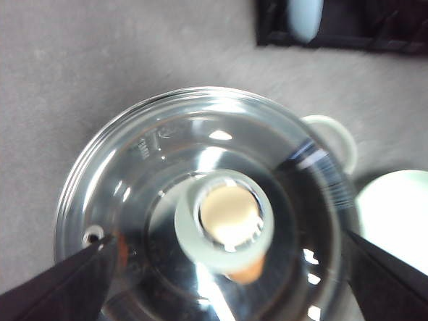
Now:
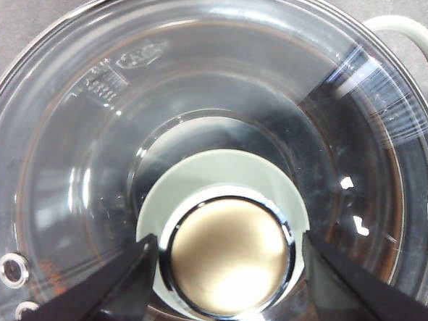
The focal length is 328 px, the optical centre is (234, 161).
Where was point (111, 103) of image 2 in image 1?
[146, 160]
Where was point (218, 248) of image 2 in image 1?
[224, 209]
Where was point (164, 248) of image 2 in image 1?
[196, 207]
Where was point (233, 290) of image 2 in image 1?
[231, 230]
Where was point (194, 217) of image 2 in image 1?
[212, 192]
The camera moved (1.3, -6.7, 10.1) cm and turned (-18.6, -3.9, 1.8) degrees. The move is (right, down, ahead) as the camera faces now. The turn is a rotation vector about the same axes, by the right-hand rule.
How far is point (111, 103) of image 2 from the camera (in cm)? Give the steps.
Same point in image 1: (146, 160)
Lens distortion: small
Corrected for the turn = (146, 160) rotated by (18.6, 3.9, -1.8) degrees = (164, 53)
Disparity in x = 164 - 111 = 53 px
Pixels from centre = 164 - 234 = -70 px
Depth = (focal length × move right - pixels from centre × move ahead) / disparity = (328 × 1.3 - (-70) × 10.1) / 53 = (426.4 - (-707)) / 53 = 1133.4 / 53 = 21.4 cm
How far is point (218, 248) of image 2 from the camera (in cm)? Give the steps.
Same point in image 1: (224, 209)
Lens distortion: small
Corrected for the turn = (224, 209) rotated by (18.6, 3.9, -1.8) degrees = (246, 101)
Disparity in y = 101 - 248 = -147 px
Pixels from centre = 101 - 161 = -60 px
Depth = (focal length × move down - pixels from centre × move ahead) / disparity = (328 × (-6.7) - (-60) × 10.1) / (-147) = (-2197.6 - (-606)) / (-147) = -1591.6 / (-147) = 10.8 cm
